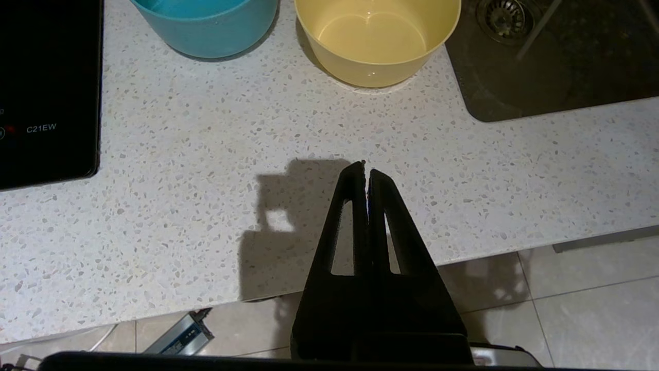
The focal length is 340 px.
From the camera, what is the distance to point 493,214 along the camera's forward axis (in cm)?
25.4

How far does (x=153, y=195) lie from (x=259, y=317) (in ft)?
2.511

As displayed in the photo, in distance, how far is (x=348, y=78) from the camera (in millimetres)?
268

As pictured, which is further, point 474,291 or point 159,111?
point 474,291

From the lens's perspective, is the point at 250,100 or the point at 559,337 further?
the point at 559,337

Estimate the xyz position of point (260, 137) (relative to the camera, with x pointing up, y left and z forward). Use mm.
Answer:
(42, 56, 270)

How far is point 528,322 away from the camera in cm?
96.9

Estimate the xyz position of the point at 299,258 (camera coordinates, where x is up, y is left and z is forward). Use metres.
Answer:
(-0.049, 0.022, 0.241)

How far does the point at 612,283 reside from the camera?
1.007 meters

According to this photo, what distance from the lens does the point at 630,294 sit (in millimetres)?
997

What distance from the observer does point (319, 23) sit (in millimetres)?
301

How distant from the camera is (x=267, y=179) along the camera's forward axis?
0.259 metres

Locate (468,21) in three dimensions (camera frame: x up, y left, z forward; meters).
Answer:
(0.155, -0.126, 0.306)

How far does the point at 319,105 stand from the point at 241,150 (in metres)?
0.074

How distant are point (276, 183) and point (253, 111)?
6.7 cm

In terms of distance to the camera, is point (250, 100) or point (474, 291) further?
point (474, 291)

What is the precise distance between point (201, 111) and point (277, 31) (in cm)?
10.0

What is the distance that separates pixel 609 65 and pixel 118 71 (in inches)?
16.81

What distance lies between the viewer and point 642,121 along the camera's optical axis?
11.04 inches

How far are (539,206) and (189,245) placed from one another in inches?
10.38

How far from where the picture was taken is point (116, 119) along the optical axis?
0.882ft
